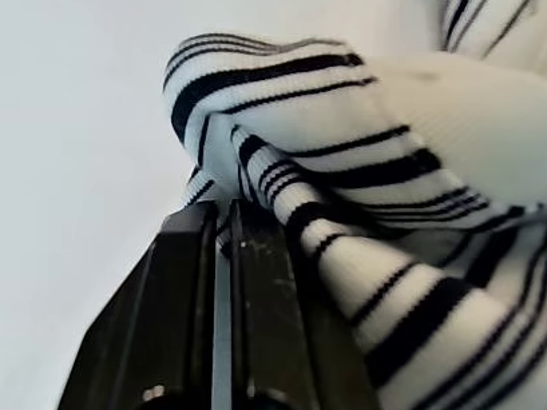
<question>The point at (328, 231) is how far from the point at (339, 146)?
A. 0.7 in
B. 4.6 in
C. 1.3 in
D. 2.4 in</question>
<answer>A</answer>
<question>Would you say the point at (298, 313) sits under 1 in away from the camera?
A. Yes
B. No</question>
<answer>B</answer>
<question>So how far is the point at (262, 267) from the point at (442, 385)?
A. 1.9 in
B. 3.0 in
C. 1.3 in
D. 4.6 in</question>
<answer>C</answer>
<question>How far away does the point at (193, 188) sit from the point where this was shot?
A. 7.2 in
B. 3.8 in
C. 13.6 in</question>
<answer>B</answer>
